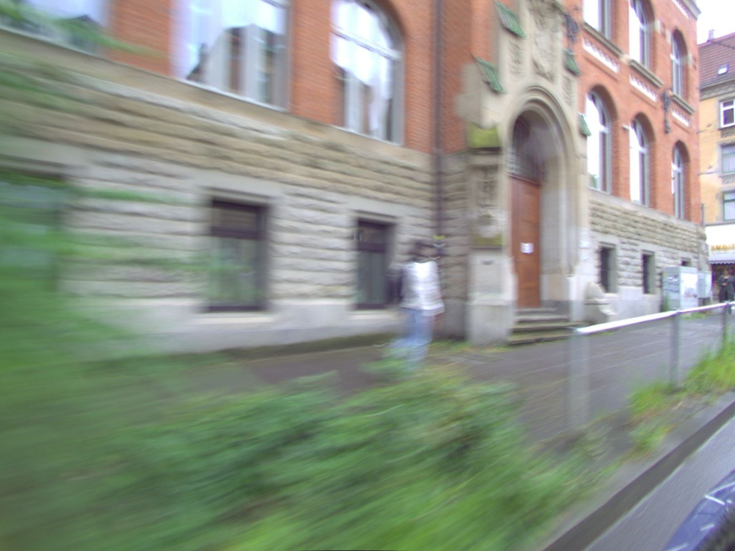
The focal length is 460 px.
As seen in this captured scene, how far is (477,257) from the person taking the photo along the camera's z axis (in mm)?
8488

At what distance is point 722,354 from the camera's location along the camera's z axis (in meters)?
7.03

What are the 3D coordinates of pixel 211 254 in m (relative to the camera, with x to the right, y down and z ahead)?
(-2.38, -0.31, 6.83)

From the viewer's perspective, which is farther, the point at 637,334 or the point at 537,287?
the point at 537,287

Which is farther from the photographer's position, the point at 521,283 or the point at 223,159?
the point at 521,283

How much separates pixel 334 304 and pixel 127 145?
3.85 m

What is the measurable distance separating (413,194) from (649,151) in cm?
1115

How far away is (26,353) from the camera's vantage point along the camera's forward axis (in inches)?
197

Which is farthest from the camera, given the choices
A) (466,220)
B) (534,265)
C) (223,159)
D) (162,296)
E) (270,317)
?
(534,265)

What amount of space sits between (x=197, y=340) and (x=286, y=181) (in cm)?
275

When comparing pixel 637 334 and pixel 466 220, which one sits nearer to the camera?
pixel 466 220

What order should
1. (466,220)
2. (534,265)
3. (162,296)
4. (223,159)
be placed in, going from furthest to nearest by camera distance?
(534,265) → (466,220) → (223,159) → (162,296)

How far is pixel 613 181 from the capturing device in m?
13.8

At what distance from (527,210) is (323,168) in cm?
577

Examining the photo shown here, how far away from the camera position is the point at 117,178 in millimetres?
5705

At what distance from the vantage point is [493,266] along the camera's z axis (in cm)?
847

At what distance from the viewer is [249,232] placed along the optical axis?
283 inches

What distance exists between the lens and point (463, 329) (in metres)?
9.04

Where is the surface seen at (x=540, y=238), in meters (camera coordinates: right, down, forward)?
(4.32, -0.90, 11.52)

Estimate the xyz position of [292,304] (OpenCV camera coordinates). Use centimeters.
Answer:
(-120, 45, 727)

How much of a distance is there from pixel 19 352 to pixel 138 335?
1236 mm

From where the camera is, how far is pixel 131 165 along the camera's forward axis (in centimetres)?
578

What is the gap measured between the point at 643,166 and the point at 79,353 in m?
16.7
